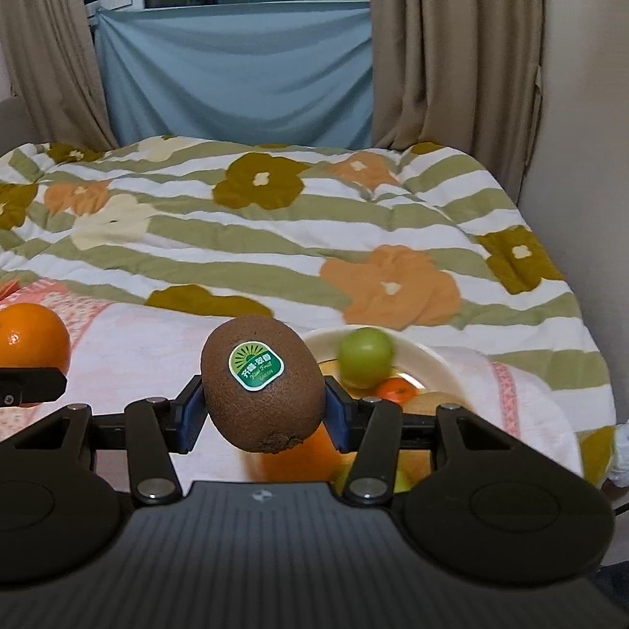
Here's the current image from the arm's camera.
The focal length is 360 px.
> will need to grip the fuzzy oval kiwi, how wide is it
Use centimeters. Digits only.
4
> what depth is the fuzzy oval kiwi at
Use centimeters. Digits only.
12
